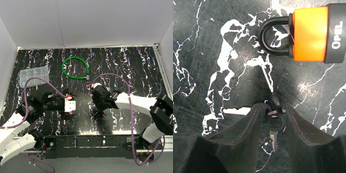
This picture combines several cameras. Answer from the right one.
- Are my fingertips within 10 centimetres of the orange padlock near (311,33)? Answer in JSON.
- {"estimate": true}
